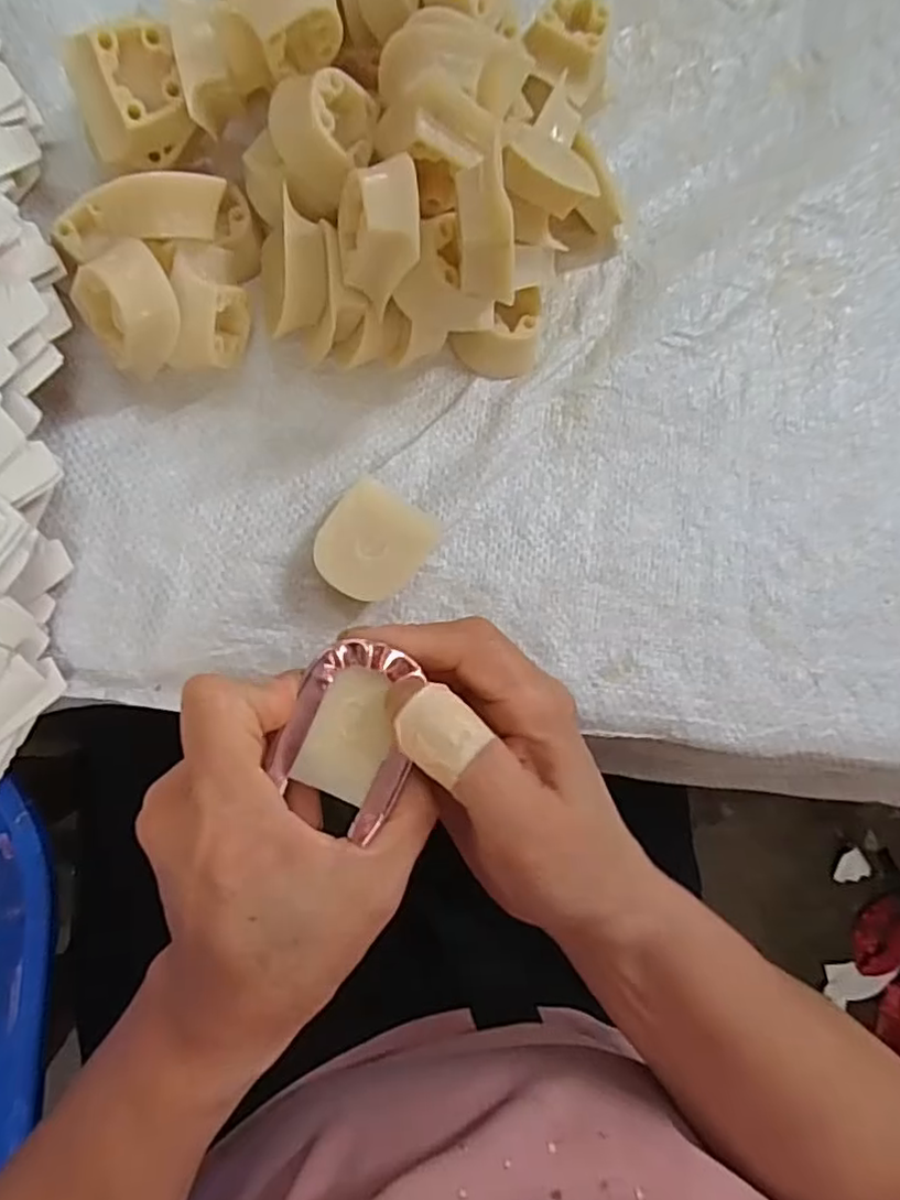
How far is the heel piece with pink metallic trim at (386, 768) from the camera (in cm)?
20.8
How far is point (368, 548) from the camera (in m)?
0.27
